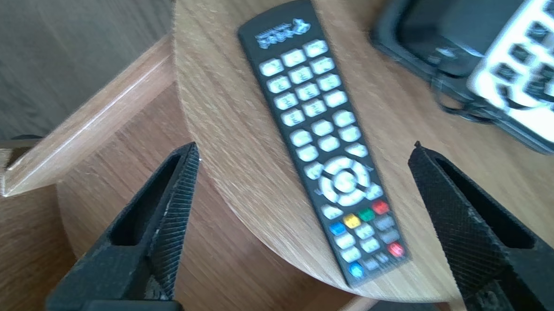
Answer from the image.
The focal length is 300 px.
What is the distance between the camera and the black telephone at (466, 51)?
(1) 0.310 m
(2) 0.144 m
(2)
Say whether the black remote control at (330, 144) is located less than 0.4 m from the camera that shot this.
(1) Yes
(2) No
(1)
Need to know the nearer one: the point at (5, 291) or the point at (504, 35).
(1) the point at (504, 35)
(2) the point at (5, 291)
(1)
